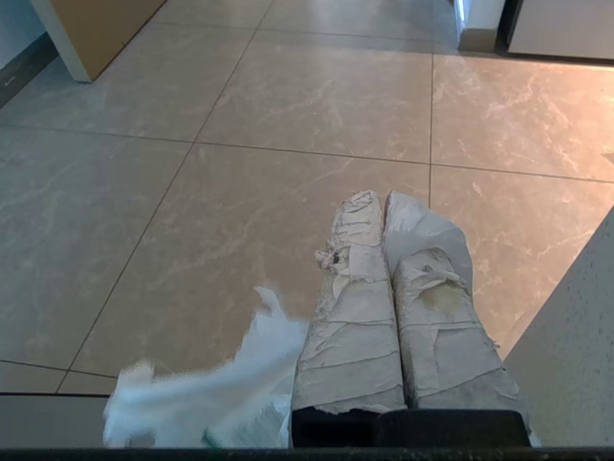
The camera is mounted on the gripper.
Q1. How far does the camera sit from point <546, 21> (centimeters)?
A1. Approximately 126.2 cm.

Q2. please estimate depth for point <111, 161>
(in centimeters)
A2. Maybe 115.6 cm.

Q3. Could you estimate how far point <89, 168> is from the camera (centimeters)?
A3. The depth is 114.6 cm.

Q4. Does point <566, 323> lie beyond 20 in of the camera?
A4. No.

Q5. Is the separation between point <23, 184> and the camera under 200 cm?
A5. Yes.

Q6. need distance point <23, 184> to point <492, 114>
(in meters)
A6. About 1.255 m apart.

